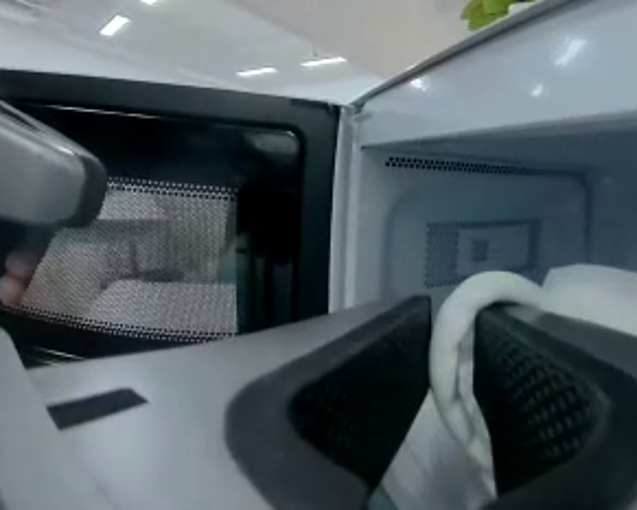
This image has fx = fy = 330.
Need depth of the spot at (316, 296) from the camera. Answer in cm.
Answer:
The depth is 23.9 centimeters.
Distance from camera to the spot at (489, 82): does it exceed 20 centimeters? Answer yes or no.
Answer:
no
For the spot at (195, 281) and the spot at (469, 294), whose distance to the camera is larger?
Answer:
The spot at (195, 281) is more distant.
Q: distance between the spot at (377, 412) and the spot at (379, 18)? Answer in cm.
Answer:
Estimated: 424.7 centimeters.
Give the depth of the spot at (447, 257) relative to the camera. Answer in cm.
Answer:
About 26.3 centimeters from the camera.
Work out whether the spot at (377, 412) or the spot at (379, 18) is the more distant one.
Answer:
It would be the spot at (379, 18).
